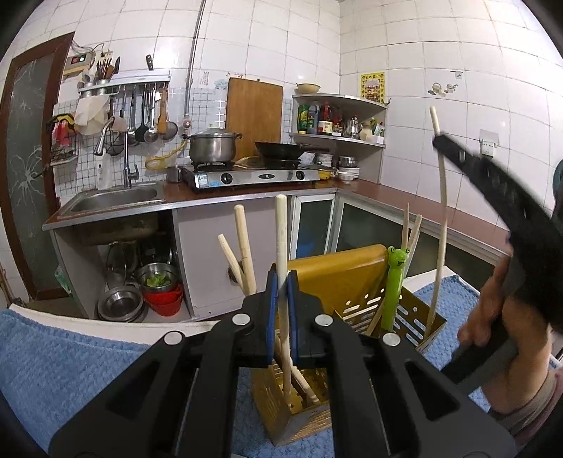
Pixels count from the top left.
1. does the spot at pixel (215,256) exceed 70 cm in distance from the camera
Yes
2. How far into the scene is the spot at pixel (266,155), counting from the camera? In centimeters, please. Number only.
122.3
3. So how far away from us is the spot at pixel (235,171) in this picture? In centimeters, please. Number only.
95.9
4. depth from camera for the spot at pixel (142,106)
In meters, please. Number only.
0.916
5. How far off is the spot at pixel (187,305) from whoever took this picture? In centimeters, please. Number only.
102.2
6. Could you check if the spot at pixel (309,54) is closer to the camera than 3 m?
Yes
